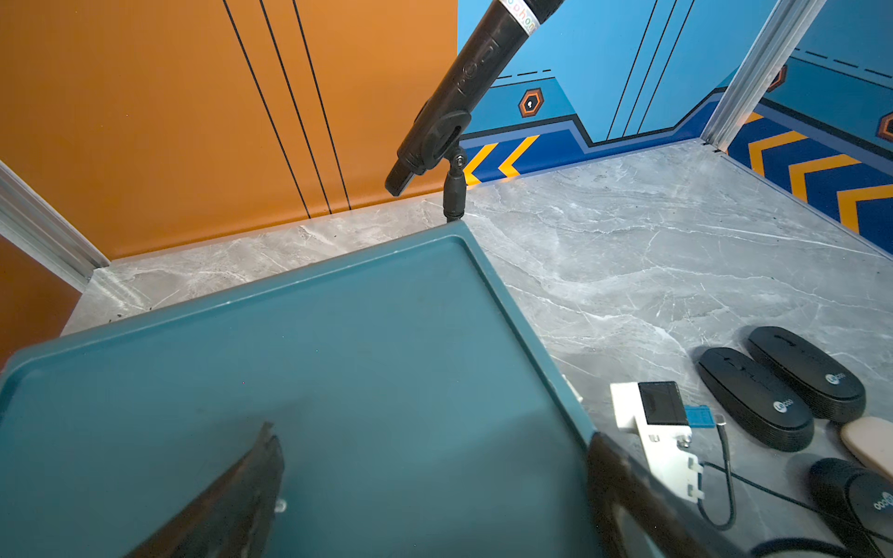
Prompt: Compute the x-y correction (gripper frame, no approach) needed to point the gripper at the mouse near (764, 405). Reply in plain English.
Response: Go 310 mm right and 149 mm down.

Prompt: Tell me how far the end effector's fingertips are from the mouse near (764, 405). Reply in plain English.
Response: 374 mm from the fingertips.

